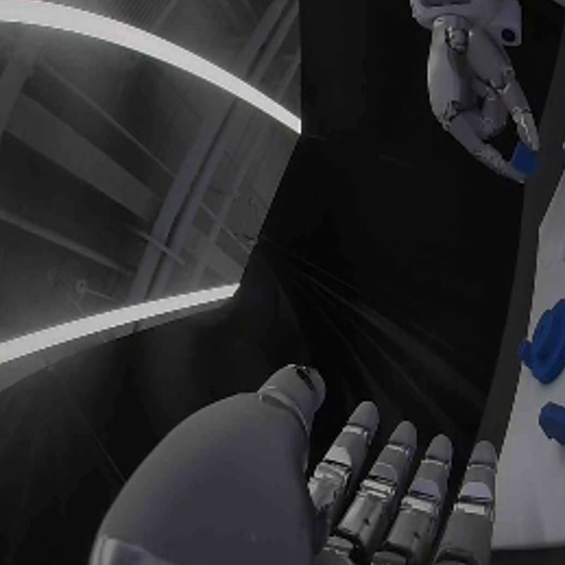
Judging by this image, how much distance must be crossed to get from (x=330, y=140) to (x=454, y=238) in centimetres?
76.1

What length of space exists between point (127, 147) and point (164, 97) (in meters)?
0.47

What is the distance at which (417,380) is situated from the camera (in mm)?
1003

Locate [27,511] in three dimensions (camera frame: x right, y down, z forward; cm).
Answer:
(-52.4, 34.1, 38.7)

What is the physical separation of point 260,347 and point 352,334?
0.37 meters

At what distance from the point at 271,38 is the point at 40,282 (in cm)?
267.7

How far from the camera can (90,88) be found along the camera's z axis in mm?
1784

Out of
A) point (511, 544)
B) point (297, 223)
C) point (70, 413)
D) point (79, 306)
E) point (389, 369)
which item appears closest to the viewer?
point (511, 544)

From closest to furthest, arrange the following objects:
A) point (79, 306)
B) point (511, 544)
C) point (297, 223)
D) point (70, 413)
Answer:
point (511, 544) < point (70, 413) < point (297, 223) < point (79, 306)

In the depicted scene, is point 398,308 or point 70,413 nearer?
point 70,413

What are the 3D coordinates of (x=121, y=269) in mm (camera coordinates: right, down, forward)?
(-1429, -146, 2467)

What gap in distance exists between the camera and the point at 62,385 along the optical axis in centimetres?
70.8

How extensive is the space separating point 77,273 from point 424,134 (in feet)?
8.19

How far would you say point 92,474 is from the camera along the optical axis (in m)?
0.53

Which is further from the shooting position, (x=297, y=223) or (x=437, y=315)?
(x=297, y=223)

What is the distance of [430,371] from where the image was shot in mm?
1022

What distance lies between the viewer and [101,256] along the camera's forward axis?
89.20 inches

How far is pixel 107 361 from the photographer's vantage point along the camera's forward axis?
0.87m

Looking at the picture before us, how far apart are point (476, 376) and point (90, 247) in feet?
8.59

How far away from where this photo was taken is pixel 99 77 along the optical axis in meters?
1.82

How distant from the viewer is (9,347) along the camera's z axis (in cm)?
102.6

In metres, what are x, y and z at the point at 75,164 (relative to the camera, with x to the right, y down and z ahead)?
(-1.418, -0.742, 1.791)

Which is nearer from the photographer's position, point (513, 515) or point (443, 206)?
point (513, 515)
